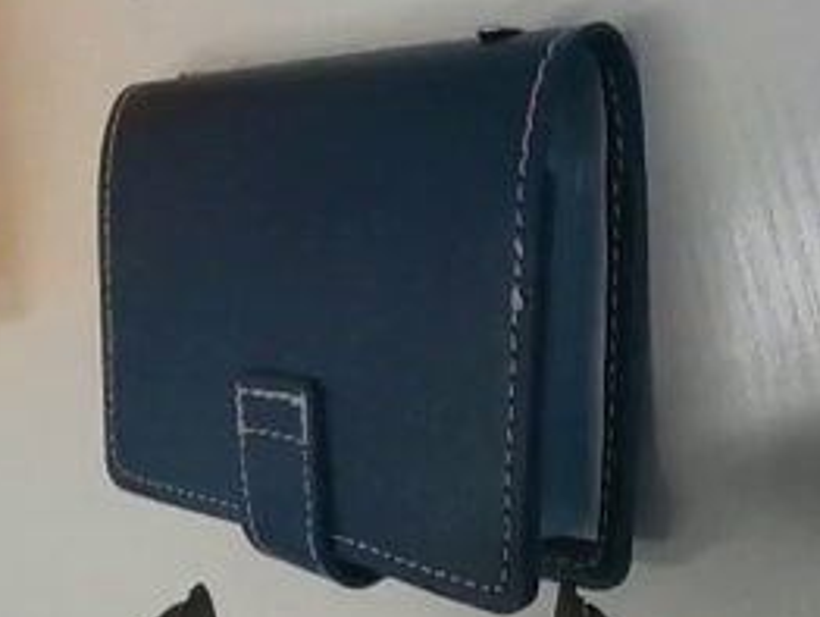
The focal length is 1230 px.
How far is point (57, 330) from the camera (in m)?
0.29
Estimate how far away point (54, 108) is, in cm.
26.4
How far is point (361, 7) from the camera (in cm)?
19.2
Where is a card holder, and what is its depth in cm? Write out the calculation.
Location: (374, 258)
Opposite edges: (372, 54), (372, 580)
Size in the image = 580 - 54 = 526 px
True size ≈ 7.6 cm
Distance from the camera = focal length · true size / size in the image = 1230 · 7.6 / 526 = 17.8 cm
